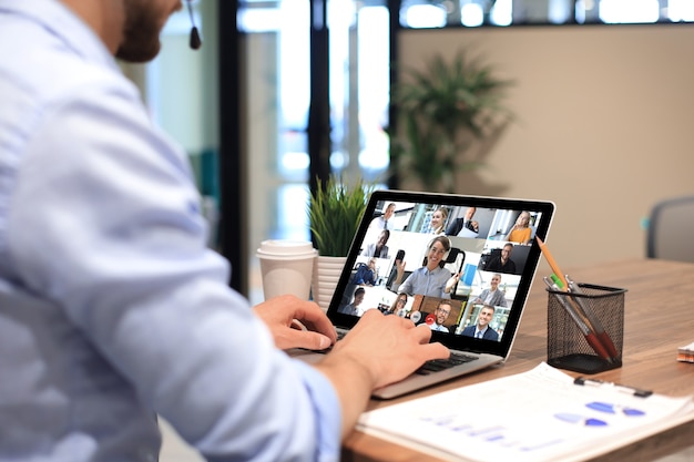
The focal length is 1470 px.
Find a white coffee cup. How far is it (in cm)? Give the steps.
Position in the image: (286, 267)
Opposite edges: (282, 239), (292, 294)
Span in pixels = √((292 - 282)² + (294 - 239)²) = 56 px
Physical span ≈ 8.2 cm
Depth = focal length × physical span / span in pixels = 1470 × 8.2 / 56 = 215.2 cm
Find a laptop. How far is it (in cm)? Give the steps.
Position in the image: (424, 278)
Opposite edges: (293, 353), (545, 236)
Span in pixels = √((545 - 293)² + (353 - 236)²) = 278 px
Physical span ≈ 37.7 cm
Depth = focal length × physical span / span in pixels = 1470 × 37.7 / 278 = 199.3 cm
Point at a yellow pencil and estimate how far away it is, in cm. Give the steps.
Position in the image: (552, 264)
Opposite edges: (536, 236), (568, 289)
Span in pixels = √((568 - 536)² + (289 - 236)²) = 62 px
Physical span ≈ 8.1 cm
Depth = focal length × physical span / span in pixels = 1470 × 8.1 / 62 = 192.0 cm
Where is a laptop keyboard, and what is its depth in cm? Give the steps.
Position in the image: (445, 363)
Opposite edges: (415, 371), (477, 357)
Span in pixels = √((477 - 415)² + (371 - 357)²) = 64 px
Physical span ≈ 8.1 cm
Depth = focal length × physical span / span in pixels = 1470 × 8.1 / 64 = 186.0 cm
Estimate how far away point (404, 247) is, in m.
2.04
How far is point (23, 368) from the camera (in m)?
1.46
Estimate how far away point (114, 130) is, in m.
1.40
